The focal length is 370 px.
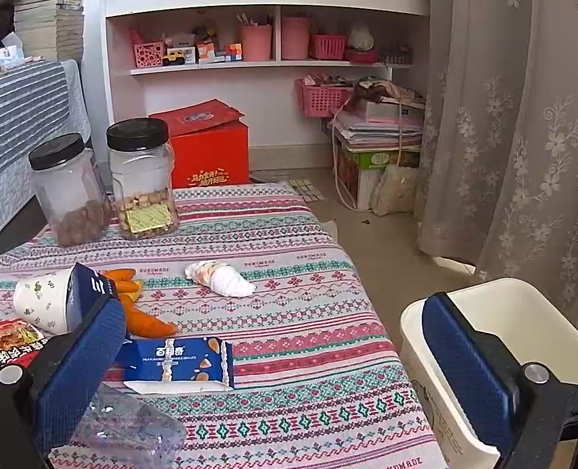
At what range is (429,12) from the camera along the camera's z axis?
83.3cm

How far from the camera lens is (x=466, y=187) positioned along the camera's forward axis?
2.549 ft

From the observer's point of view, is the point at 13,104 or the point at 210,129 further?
the point at 210,129

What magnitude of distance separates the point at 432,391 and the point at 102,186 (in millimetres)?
541

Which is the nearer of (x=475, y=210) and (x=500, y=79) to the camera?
(x=500, y=79)

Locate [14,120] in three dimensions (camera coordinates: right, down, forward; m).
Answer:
(-0.658, -0.254, 0.661)

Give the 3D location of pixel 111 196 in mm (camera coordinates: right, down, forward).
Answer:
(-319, -64, 601)

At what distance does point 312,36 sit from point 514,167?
0.816 m

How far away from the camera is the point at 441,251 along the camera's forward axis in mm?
894

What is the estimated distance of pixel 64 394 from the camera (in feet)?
0.229

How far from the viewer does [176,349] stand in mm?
338

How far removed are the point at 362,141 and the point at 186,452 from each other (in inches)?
36.39

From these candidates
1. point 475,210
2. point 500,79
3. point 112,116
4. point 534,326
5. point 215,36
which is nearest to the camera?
point 534,326

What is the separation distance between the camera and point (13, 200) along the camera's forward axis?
681 millimetres

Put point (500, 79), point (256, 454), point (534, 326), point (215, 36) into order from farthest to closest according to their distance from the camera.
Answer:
point (215, 36), point (500, 79), point (534, 326), point (256, 454)

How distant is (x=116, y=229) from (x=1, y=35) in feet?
2.609

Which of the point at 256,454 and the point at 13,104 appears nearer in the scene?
the point at 256,454

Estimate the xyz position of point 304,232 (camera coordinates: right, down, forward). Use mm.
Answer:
(23, -4, 559)

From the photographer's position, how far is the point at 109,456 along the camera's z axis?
0.799 feet

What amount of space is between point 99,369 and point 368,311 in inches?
14.24

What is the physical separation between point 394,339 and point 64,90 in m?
1.125

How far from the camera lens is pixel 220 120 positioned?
1.012m

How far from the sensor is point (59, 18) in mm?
807
